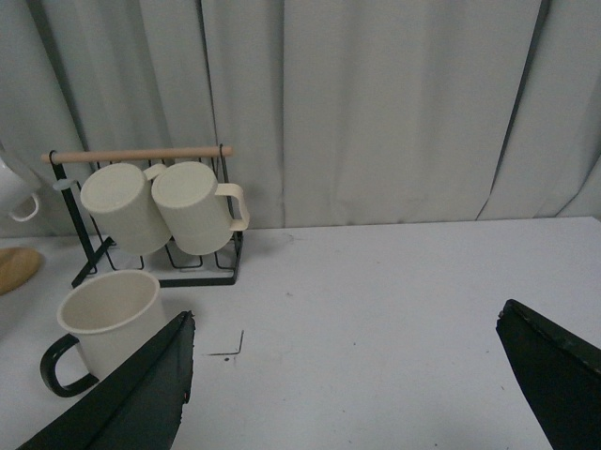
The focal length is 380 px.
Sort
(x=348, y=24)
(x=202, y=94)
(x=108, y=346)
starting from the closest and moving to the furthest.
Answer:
1. (x=108, y=346)
2. (x=348, y=24)
3. (x=202, y=94)

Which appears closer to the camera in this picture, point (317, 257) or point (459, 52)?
point (459, 52)

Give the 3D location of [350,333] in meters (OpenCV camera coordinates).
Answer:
(0.058, 0.121, 0.437)

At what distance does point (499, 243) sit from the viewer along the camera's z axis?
59.1 centimetres

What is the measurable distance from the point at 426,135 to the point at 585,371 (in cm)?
51.7

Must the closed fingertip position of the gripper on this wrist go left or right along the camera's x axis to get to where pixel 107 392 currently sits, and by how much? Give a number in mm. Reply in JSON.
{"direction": "left", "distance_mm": 44}

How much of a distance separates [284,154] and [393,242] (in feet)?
0.738

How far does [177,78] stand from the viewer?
0.475 m

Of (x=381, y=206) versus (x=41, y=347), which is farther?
(x=381, y=206)

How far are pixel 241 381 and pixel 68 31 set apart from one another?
0.466 metres

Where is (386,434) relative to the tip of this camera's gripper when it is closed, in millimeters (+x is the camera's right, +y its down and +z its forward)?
(69, 161, 231)

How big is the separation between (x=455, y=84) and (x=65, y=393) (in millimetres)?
580

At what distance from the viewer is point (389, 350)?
414 mm

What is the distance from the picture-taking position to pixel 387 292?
49.9 centimetres

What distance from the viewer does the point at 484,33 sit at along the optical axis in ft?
1.515

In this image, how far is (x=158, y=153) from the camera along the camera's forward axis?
0.477 meters

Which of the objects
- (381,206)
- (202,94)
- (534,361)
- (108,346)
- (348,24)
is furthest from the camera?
(381,206)

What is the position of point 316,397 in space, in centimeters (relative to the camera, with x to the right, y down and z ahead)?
(1.6, 16.5, 36.4)

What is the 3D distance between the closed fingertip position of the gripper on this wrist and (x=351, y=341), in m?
0.346

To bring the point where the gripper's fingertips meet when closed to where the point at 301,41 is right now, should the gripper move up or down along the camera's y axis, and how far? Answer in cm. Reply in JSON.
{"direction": "up", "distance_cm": 25.4}

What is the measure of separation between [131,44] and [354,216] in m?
0.405

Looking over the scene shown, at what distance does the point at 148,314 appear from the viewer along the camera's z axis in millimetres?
344

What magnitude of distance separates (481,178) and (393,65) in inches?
9.28

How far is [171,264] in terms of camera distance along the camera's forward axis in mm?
553

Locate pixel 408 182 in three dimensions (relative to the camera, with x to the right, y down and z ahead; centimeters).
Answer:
(17.0, -7.5, 59.5)

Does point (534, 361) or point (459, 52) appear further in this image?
point (459, 52)

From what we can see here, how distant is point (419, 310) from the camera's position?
46.5 centimetres
